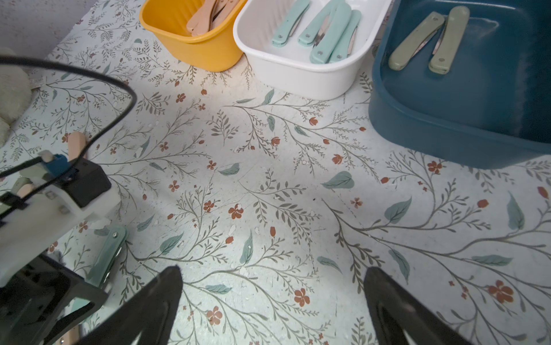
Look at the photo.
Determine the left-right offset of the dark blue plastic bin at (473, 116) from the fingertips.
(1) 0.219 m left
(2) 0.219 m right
2
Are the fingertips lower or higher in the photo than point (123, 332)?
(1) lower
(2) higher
2
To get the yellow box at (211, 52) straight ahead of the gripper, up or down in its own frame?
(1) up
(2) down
1
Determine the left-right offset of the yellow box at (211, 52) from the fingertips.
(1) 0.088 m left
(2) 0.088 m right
1
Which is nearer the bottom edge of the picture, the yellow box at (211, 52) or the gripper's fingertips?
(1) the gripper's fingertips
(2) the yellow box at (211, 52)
1
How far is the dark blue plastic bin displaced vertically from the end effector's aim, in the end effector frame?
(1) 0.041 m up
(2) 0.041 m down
1
